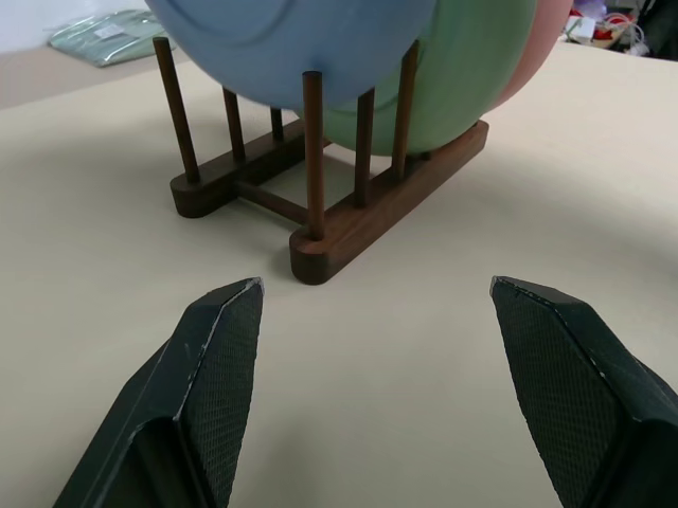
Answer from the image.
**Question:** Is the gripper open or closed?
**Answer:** The gripper is open.

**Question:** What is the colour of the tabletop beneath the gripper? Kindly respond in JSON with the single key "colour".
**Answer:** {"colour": "off-white"}

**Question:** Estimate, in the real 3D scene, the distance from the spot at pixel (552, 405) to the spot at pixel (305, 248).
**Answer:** The distance is about 0.146 m.

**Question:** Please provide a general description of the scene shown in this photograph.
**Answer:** A dark brown wooden rack with upright pegs stands on a pale tabletop, holding rounded blue, green and pink items that resemble plates or bowls. Two dark gripper fingers extend into view from the lower corners. In the background, there is a flat package at the upper left and some assorted clutter at the upper right.

